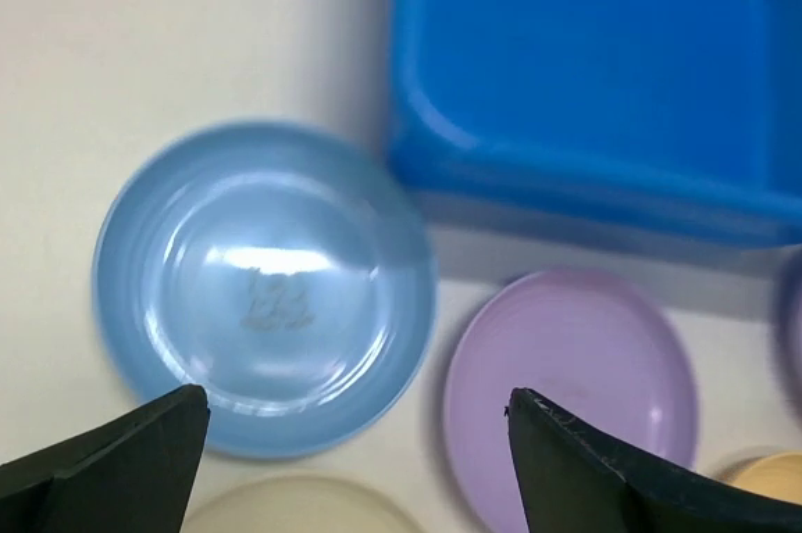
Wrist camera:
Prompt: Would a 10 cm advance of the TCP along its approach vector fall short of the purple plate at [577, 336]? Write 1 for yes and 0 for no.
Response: 1

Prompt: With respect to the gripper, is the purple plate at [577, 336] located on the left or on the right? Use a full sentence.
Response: Relative to the gripper, the purple plate at [577, 336] is on the right.

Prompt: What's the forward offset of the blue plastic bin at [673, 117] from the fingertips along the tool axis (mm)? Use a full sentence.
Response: Along the tool axis, the blue plastic bin at [673, 117] sits beyond the tool tip by 334 mm.

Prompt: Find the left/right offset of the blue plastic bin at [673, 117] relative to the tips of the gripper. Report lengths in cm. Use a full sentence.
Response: The side offset from the fingertips to the blue plastic bin at [673, 117] works out to 24.4 cm to the right.

